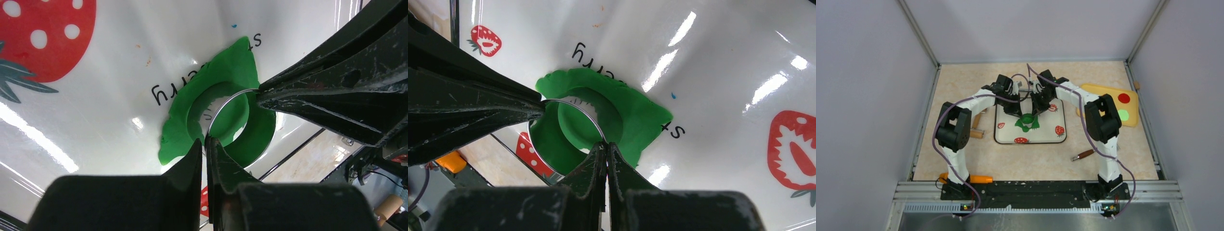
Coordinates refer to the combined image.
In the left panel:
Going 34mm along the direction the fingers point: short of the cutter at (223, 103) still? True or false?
False

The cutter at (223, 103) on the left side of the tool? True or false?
False

